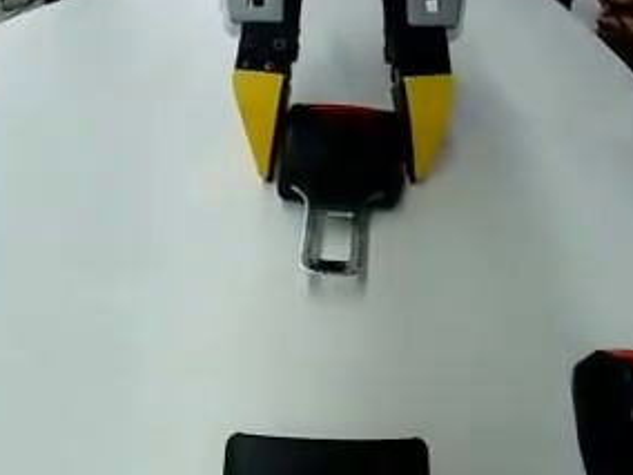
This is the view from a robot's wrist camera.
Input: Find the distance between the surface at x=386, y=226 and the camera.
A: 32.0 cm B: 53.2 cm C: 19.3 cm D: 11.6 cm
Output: C: 19.3 cm
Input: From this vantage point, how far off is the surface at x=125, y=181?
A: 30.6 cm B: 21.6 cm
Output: B: 21.6 cm
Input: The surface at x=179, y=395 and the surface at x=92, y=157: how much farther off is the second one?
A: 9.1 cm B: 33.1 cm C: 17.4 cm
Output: A: 9.1 cm
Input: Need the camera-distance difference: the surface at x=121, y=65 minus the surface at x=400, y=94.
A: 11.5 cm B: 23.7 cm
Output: A: 11.5 cm
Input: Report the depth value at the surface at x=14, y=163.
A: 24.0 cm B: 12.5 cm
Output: A: 24.0 cm
